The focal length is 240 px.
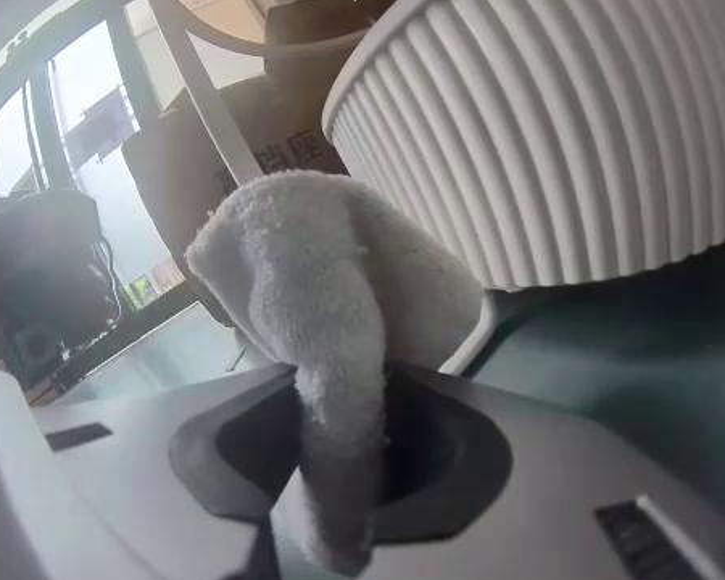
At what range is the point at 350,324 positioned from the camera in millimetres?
84

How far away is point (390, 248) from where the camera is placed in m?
0.094

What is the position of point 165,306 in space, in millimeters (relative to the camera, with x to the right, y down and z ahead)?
(-1235, 159, 1281)

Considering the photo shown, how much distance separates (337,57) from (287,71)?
0.459 ft

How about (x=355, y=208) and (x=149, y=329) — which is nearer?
(x=355, y=208)

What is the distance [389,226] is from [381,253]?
0.011 metres

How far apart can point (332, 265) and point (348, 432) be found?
6.0cm

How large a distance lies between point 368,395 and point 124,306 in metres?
1.851

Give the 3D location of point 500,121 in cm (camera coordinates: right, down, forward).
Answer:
(5.4, -6.0, 7.2)

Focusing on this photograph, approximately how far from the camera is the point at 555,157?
0.069m

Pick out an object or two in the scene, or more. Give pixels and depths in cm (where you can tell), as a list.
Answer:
- cloth [323,298]: 8.2 cm
- leg [186,53]

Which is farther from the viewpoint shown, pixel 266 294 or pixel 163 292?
pixel 163 292

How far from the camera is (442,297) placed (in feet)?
0.334

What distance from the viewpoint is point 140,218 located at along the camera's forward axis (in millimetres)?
1119

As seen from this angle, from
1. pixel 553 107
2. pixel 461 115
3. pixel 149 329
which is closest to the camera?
pixel 553 107

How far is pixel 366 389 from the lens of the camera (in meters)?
0.085

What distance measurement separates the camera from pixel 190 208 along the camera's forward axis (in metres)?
0.404

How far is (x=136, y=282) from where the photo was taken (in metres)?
1.206
